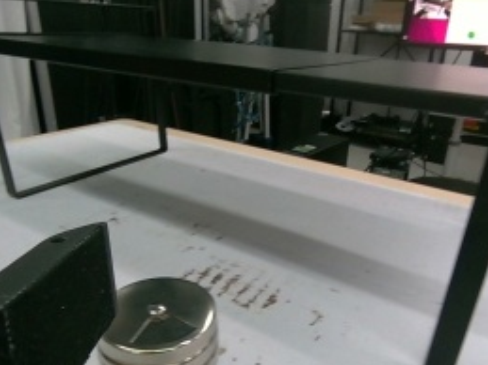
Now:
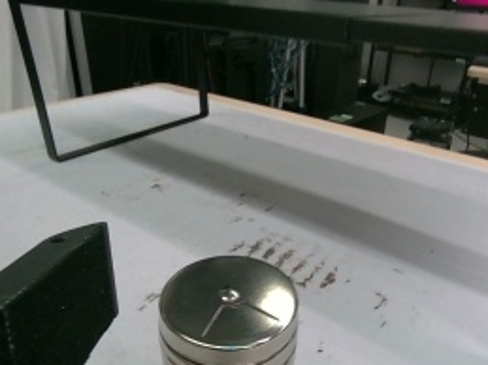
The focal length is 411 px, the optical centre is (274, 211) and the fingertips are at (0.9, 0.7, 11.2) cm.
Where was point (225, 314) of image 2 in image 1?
[152, 325]
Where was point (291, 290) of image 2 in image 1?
[210, 302]
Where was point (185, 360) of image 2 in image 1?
out of view
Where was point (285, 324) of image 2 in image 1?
[203, 330]
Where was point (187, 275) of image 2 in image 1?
[121, 294]
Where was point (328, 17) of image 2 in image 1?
[255, 70]
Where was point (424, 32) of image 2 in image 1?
[332, 83]
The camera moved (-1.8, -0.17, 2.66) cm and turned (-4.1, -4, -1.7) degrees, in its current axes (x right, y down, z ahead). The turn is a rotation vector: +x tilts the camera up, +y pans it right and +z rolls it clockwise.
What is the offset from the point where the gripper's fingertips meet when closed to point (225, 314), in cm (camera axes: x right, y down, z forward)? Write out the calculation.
Match in image 1: (152, 325)
Lens distortion: small
Without the rotation = (152, 325) rotated by (4.1, 4, 1.7) degrees = (182, 289)
Parallax in x = 182 − 225 = -43 px
Pixels from centre = 182 − 274 = -92 px
Depth = (focal length × move right − pixels from centre × move ahead) ÷ parallax = (411 × (-1.8) − (-92) × 2.66) ÷ (-43) = (-739.8 − (-244.72)) ÷ (-43) = -495.08 ÷ (-43) = 11.5 cm
Right of the camera = (x − centre x) × depth ÷ focal length = (225 − 274) × 11.5 ÷ 411 = -1.4 cm
Down from the camera = (y − centre y) × depth ÷ focal length = (314 − 211) × 11.5 ÷ 411 = 2.9 cm
From the fingertips = (right, down, depth) − fingertips = (-1.4, 2.9, 11.5) − (0.9, 0.7, 11.2) = (-2.3, 2.2, 0.3) cm
Would closing now pinch that exact spot? no
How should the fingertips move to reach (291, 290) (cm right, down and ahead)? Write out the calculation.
Match in image 1: (210, 302)
Lens distortion: small
Without the rotation = (210, 302) rotated by (4.1, 4, 1.7) degrees = (238, 269)
Parallax in x = 238 − 291 = -53 px
Pixels from centre = 238 − 274 = -36 px
Depth = (focal length × move right − pixels from centre × move ahead) ÷ parallax = (411 × (-1.8) − (-36) × 2.66) ÷ (-53) = (-739.8 − (-95.76)) ÷ (-53) = -644.04 ÷ (-53) = 12.2 cm
Right of the camera = (x − centre x) × depth ÷ focal length = (291 − 274) × 12.2 ÷ 411 = 0.5 cm
Down from the camera = (y − centre y) × depth ÷ focal length = (290 − 211) × 12.2 ÷ 411 = 2.3 cm
From the fingertips = (right, down, depth) − fingertips = (0.5, 2.3, 12.2) − (0.9, 0.7, 11.2) = (-0.4, 1.6, 1.0) cm
Would closing now pinch that exact spot? no
